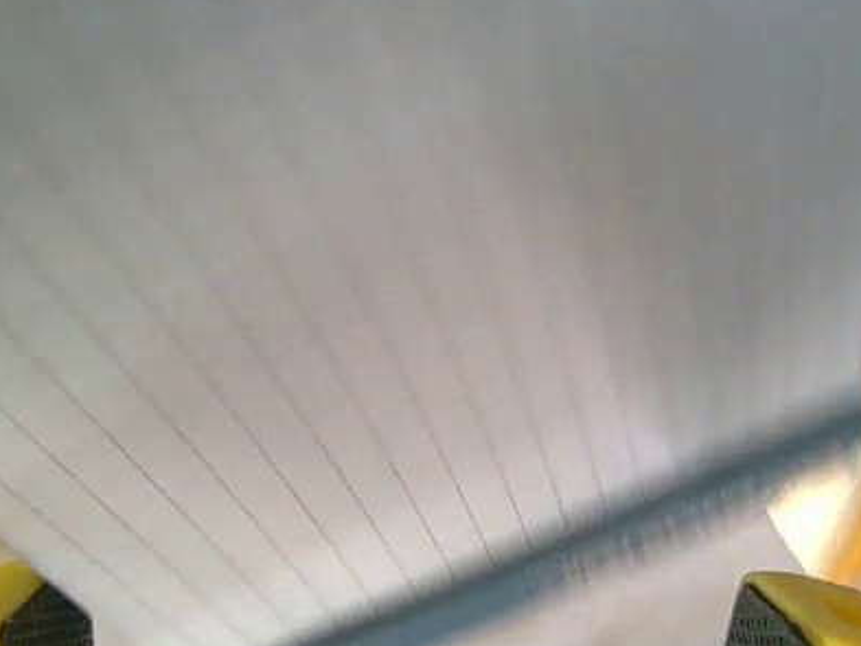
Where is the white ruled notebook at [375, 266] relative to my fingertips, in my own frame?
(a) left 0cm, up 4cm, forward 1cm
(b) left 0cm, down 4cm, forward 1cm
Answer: (a) left 0cm, up 4cm, forward 1cm
